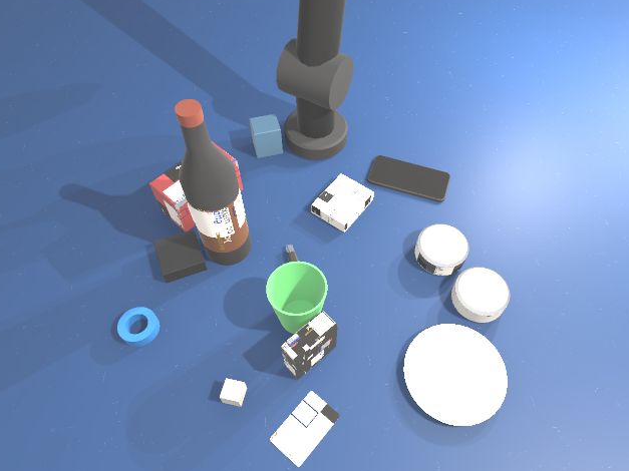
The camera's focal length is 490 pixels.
Input: Is the can seen at (x=480, y=295) nearer the camera than the phone seen at (x=409, y=178) is?
Output: Yes
Input: Distance of the bottle seen at (x=212, y=189) relative to pixel (x=159, y=198)? Give it in inches. Roughly is fine. Say it as you would aloud.
Output: Eight inches
Input: With the box seen at (x=342, y=202) as zero, what's the depth of pixel (x=421, y=100)? Give it in inches. Roughly is fine. Say it as you would aloud.
Output: Seven inches
Input: What distance is the bottle seen at (x=212, y=189) from the camera at? Give it in inches. Roughly is fine. Say it as you would aloud.
Output: Twenty-six inches
